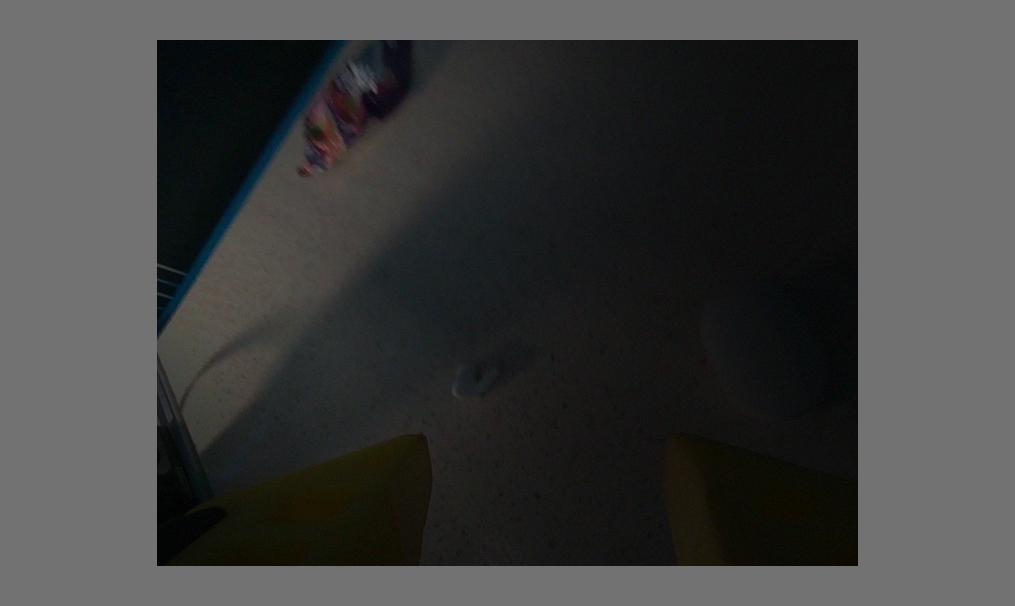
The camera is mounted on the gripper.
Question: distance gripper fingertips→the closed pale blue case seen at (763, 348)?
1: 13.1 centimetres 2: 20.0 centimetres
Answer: 1

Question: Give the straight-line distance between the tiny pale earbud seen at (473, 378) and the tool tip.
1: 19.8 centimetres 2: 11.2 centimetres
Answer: 1

